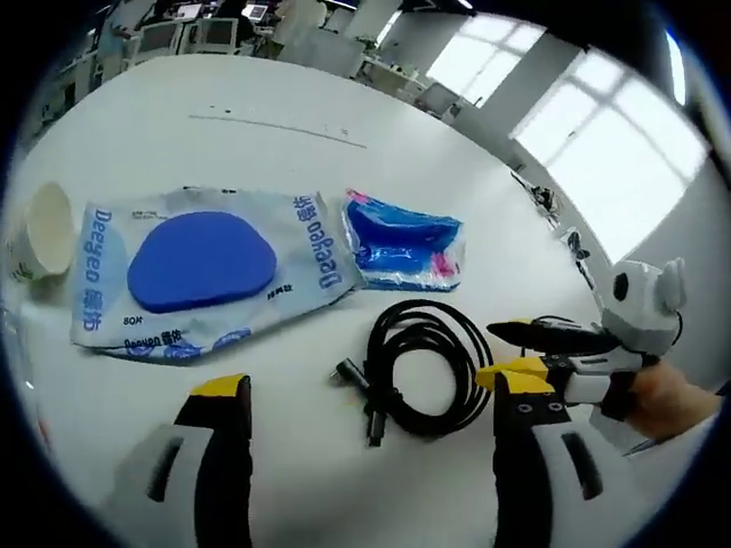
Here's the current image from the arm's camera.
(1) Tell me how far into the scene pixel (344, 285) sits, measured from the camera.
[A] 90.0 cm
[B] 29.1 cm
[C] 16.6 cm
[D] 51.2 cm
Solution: C
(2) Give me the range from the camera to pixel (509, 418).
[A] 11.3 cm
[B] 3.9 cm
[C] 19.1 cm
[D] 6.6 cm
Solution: D
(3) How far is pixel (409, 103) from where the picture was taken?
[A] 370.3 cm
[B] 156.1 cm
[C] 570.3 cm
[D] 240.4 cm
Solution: D
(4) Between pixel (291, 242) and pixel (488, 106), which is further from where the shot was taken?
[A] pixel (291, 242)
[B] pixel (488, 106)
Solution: B
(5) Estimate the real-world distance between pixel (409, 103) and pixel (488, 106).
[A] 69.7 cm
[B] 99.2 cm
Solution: B
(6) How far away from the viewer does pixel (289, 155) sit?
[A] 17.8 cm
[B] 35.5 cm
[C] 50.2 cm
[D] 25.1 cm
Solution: D
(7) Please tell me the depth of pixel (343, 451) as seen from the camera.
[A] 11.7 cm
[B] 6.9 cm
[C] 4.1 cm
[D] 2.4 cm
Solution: A
